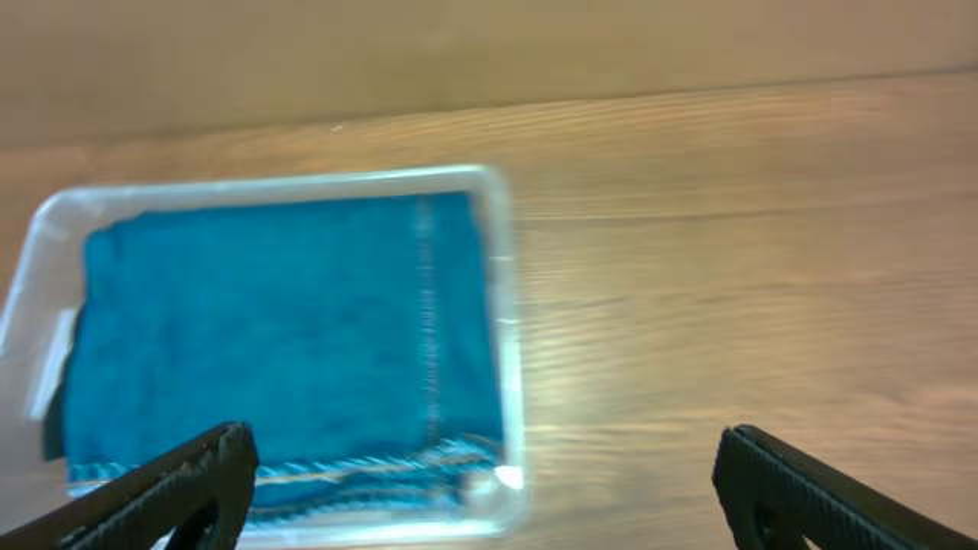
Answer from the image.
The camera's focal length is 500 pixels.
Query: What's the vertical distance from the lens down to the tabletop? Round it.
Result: 19 inches
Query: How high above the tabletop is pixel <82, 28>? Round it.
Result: 6 inches
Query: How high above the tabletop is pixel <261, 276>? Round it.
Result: 5 inches
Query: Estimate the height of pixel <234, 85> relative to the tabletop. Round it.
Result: 2 inches
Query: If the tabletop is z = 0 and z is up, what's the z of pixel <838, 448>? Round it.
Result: 0 inches
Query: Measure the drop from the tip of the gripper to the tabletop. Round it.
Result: 15 inches
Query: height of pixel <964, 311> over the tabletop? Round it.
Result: 0 inches
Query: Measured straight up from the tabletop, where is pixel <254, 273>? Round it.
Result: 5 inches
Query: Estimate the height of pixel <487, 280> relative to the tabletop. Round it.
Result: 5 inches
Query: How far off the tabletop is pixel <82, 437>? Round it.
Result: 5 inches
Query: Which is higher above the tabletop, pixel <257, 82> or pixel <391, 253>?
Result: pixel <391, 253>
